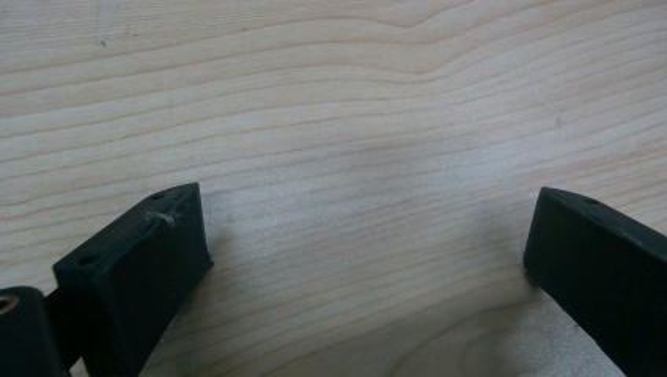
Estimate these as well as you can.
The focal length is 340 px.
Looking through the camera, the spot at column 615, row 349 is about 6.2 cm away.
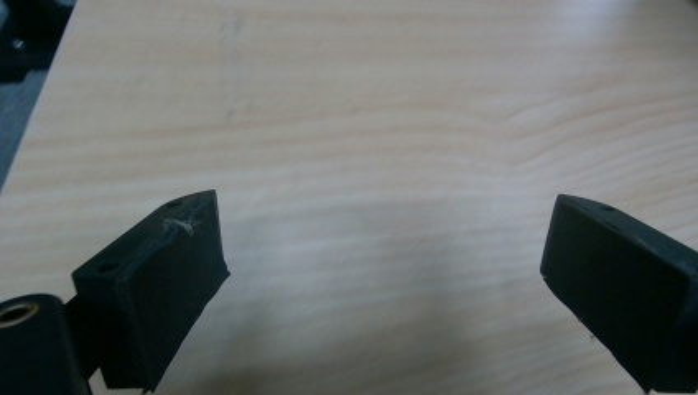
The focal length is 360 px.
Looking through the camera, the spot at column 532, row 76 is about 18.2 cm away.
